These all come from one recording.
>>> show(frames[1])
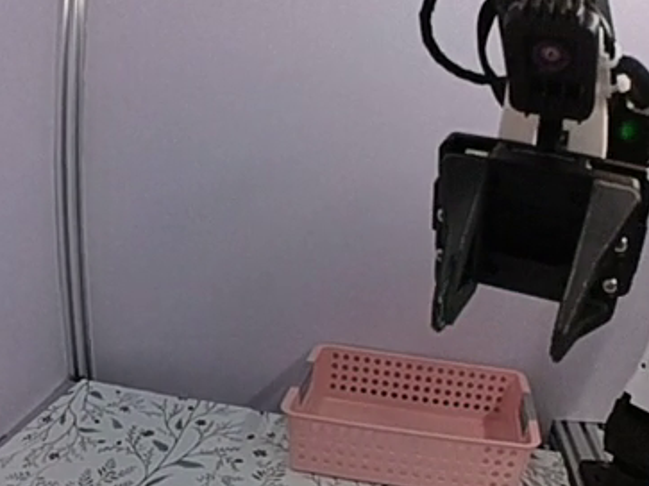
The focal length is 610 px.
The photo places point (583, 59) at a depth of 0.212 m.
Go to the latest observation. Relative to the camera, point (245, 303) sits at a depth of 0.856 m.
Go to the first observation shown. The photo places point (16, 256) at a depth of 0.738 m.
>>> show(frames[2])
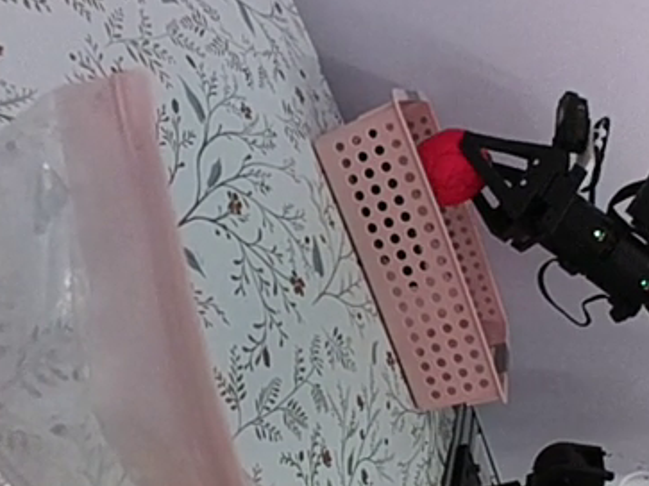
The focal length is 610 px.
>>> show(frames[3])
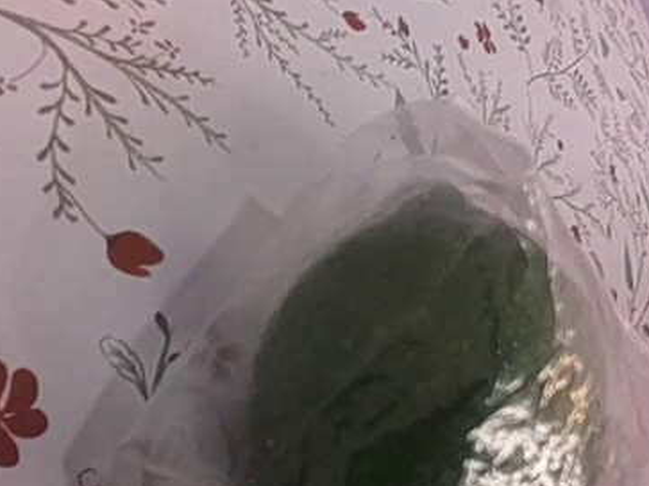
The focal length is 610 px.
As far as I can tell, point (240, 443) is 0.104 m from the camera.
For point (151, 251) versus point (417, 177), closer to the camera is point (151, 251).
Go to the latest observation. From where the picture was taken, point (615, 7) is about 0.490 m away.
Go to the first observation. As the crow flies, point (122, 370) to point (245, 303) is 0.243 m.
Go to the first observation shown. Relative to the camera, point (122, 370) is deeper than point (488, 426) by 0.119 m.
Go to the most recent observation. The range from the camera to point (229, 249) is 0.130 m.
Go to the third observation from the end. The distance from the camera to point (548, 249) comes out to 0.269 m.
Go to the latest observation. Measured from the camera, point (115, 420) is 0.102 m away.
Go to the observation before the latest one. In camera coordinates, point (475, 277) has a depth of 0.699 m.
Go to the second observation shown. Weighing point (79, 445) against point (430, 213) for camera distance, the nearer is point (79, 445).
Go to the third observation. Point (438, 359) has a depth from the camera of 0.090 m.
